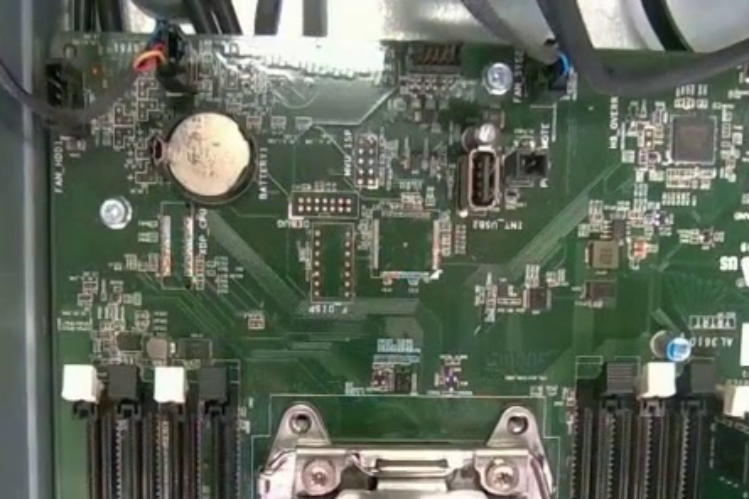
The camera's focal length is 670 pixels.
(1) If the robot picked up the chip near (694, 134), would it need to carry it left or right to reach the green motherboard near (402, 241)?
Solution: Left.
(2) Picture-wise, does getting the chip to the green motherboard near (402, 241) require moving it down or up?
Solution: Down.
